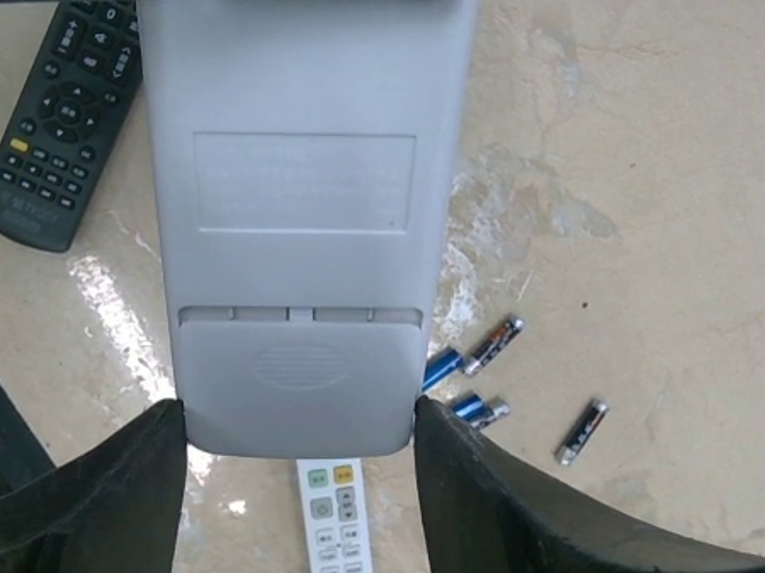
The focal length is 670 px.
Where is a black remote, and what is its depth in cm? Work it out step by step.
Location: (82, 82)
Edges: (19, 98), (114, 139)
Size in the image = √((114 - 19)² + (139 - 98)²) = 103 px
True size ≈ 4.6 cm
Distance from the camera = focal length × true size / size in the image = 670 × 4.6 / 103 = 29.9 cm
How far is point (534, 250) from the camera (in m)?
0.370
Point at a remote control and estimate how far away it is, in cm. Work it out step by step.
Location: (332, 485)
Edges: (306, 540), (368, 533)
Size in the image = √((368 - 306)² + (540 - 533)²) = 62 px
True size ≈ 3.5 cm
Distance from the camera = focal length × true size / size in the image = 670 × 3.5 / 62 = 37.8 cm
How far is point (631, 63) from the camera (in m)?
0.354
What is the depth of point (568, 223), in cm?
36.9
